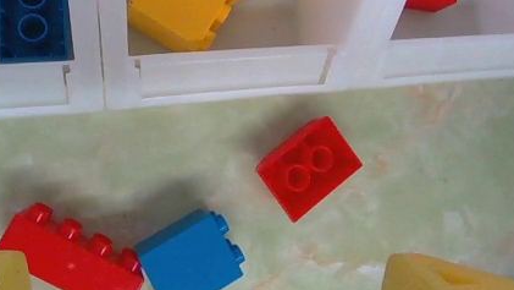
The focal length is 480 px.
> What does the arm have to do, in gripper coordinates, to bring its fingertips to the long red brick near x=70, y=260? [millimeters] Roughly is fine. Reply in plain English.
You'd move 59 millimetres left, 91 millimetres down and 77 millimetres forward.
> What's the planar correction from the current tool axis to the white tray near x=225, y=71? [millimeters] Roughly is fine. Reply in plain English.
The sideways and vertical offset from the gripper's axis to the white tray near x=225, y=71 is 8 millimetres right and 25 millimetres down.
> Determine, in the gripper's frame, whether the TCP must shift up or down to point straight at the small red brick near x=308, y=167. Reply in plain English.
It's down.
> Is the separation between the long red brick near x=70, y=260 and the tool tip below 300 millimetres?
Yes
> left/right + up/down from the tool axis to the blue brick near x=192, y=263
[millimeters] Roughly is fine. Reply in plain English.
You'd go 6 millimetres left and 99 millimetres down.
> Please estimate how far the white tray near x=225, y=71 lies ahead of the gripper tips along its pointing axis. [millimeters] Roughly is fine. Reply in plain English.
Still 130 millimetres.
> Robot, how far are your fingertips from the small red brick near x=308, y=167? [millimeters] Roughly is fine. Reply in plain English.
Around 158 millimetres, I'd say.
